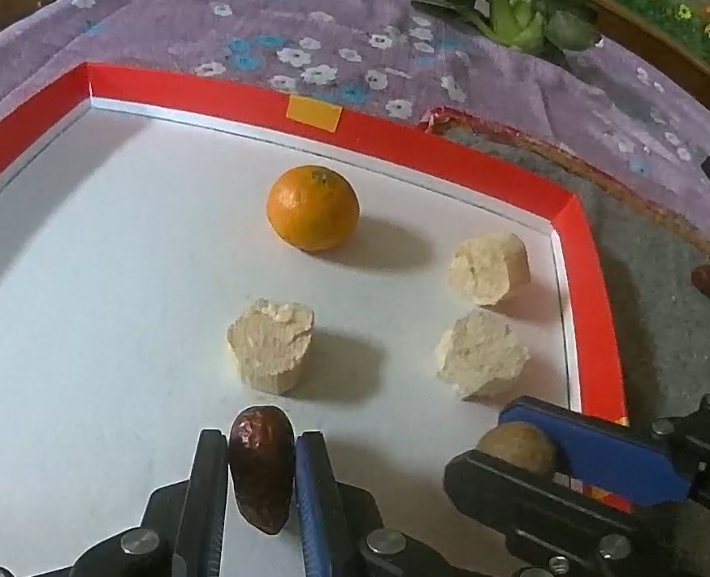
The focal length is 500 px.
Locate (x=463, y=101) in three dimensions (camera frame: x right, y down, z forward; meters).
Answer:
(0.080, -0.130, 0.331)

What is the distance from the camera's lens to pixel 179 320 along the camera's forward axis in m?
0.157

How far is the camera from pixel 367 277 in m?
0.190

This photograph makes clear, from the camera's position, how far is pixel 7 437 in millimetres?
115

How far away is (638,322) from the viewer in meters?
0.238

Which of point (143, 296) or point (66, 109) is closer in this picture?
point (143, 296)

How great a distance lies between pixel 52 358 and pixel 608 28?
150.8 cm

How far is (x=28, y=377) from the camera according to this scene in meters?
0.129

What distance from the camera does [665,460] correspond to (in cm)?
10.6

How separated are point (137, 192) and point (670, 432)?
0.209 metres

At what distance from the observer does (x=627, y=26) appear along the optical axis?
1.117 metres

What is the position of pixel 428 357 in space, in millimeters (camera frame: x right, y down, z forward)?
(26, 24, 173)

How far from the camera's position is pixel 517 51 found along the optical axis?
16.25 inches

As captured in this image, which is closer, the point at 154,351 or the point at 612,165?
the point at 154,351

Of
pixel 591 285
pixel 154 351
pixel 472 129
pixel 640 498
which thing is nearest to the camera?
pixel 640 498

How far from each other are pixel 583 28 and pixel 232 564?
470mm

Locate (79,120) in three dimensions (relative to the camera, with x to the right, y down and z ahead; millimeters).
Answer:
(-135, -89, 217)

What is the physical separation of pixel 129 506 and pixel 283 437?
0.047m

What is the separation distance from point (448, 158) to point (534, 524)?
6.83 inches

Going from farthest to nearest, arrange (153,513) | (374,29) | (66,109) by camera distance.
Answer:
(374,29)
(66,109)
(153,513)

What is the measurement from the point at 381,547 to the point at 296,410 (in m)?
0.073

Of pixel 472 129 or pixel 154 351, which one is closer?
pixel 154 351

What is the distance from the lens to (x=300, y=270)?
0.602 ft
